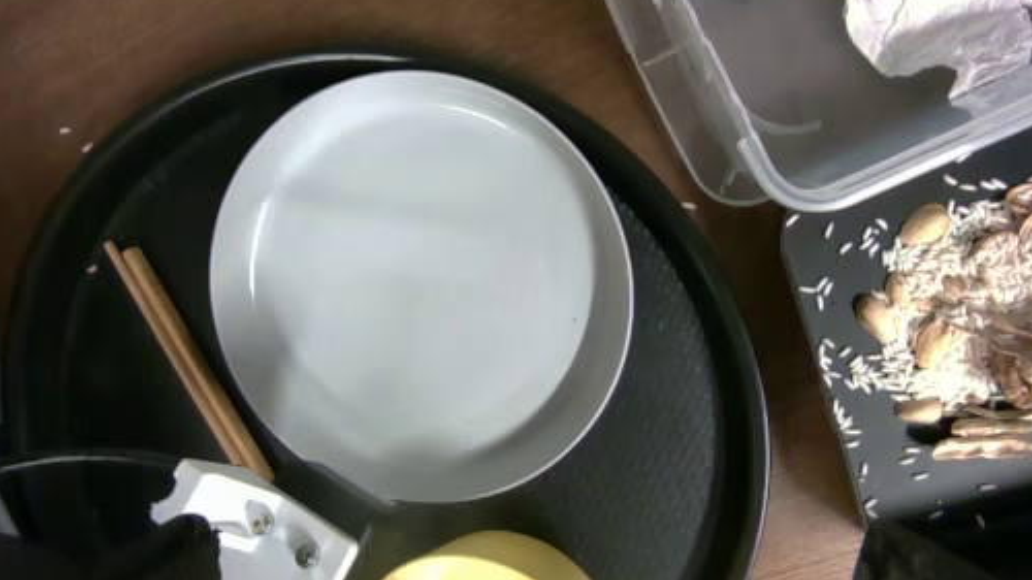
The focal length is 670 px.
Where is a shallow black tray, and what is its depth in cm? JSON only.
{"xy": [651, 498], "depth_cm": 30.6}
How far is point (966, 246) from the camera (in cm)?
26.9
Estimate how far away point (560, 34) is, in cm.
28.3
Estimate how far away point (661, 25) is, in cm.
27.0
